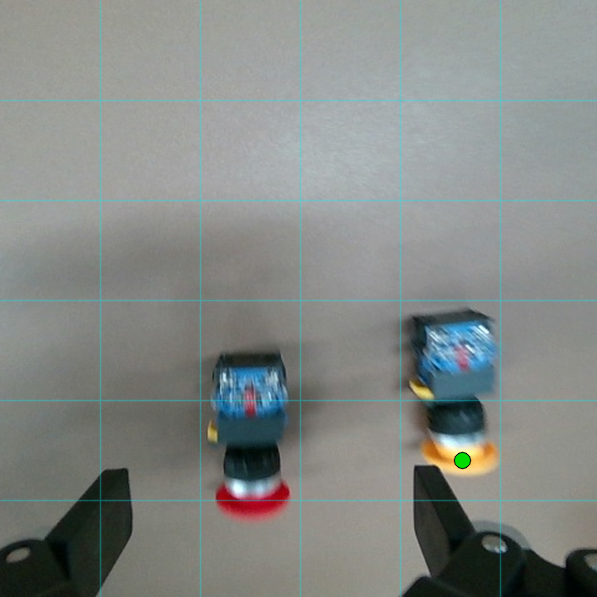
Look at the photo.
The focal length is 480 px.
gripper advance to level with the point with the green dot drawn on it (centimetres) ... 7
